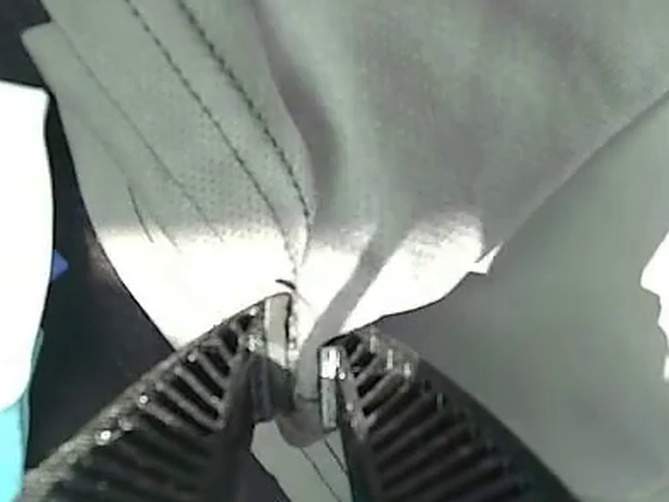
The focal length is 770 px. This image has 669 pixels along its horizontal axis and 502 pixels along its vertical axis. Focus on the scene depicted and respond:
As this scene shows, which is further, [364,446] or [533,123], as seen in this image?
[533,123]

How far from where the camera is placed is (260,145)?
0.14 meters

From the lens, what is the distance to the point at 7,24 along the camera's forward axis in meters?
0.14

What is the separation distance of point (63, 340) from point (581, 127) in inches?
4.69

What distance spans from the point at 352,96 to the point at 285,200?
0.91 inches

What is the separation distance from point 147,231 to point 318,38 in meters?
0.05

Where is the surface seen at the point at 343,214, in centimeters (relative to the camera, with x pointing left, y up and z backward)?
(-0.2, 0.7, -14.6)

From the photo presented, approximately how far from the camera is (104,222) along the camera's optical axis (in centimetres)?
15.8

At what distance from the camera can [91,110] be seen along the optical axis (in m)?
0.15

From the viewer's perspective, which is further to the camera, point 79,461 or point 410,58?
point 410,58

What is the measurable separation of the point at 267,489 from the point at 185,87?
11.4 cm

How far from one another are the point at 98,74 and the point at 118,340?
61 mm

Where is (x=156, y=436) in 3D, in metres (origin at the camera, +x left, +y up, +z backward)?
(0.024, -0.025, -0.109)

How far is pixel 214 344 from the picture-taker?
5.12 inches

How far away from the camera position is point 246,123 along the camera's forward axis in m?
0.14

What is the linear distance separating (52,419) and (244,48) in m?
0.10

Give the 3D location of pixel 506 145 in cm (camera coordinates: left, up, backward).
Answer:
(-3.4, 2.1, -15.3)

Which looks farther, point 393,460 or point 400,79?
point 400,79

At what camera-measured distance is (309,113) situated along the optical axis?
14.3cm

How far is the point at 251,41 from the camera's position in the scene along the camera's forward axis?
142 mm

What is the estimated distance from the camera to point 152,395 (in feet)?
0.38
